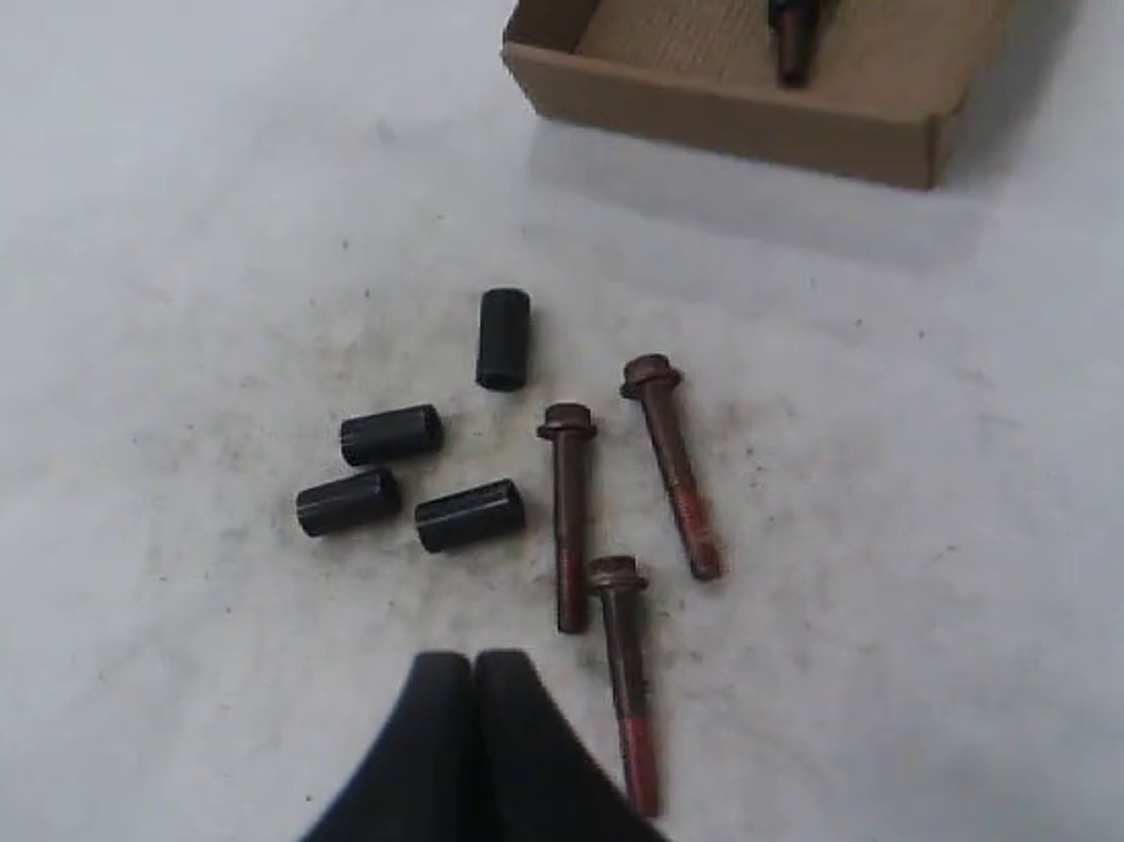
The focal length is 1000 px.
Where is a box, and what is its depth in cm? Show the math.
Pixel: (736, 113)
Endpoints: (526, 95), (965, 95)
Apparent size = 965 - 526 = 439 px
Physical size ≈ 15.3 cm
Distance = focal length × physical size / apparent size = 1000 × 15.3 / 439 = 34.9 cm
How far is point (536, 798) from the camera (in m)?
0.083
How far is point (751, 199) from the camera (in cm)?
34.6
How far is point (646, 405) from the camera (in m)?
0.324
